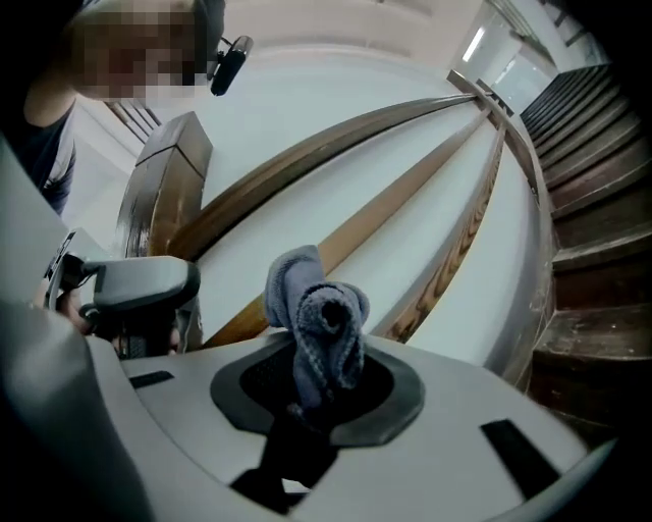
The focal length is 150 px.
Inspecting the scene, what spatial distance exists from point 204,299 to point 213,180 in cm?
32.2

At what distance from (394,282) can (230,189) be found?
0.392 metres

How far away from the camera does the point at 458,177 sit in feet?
1.391

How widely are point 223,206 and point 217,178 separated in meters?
0.217

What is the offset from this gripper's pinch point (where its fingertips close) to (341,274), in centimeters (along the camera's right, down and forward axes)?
(4.1, -1.8, 22.5)

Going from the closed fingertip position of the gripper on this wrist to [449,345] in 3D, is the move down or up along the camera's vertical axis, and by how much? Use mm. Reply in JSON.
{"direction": "down", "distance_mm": 174}

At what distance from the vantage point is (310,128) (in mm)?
408

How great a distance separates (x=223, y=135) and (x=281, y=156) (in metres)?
0.374

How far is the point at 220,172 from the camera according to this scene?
359mm

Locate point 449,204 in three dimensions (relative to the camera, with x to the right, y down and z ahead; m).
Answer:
(0.388, -0.170, 0.393)

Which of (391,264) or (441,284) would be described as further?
(391,264)

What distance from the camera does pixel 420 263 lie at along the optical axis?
34.7 cm

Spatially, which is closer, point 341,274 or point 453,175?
point 341,274

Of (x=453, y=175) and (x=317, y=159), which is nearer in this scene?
(x=317, y=159)

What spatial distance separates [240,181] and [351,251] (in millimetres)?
239

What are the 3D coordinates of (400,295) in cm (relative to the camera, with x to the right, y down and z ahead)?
(17.1, 8.4, 32.9)

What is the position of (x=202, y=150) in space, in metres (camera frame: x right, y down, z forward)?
(-0.361, -0.315, 0.320)

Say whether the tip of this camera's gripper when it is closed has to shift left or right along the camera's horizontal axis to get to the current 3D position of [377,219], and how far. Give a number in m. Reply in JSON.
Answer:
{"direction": "right", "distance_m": 0.095}

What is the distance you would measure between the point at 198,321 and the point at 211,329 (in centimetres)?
3.5

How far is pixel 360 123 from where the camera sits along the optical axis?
0.298 metres

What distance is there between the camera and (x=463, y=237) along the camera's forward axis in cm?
28.7

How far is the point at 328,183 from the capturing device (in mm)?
371

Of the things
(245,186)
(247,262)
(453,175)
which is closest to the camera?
(245,186)

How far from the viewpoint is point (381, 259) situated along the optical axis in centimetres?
34.4

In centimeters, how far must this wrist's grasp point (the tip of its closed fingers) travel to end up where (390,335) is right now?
18.8

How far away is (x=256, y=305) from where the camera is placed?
0.694 ft

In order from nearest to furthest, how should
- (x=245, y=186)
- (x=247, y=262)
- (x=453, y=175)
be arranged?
(x=245, y=186) → (x=247, y=262) → (x=453, y=175)
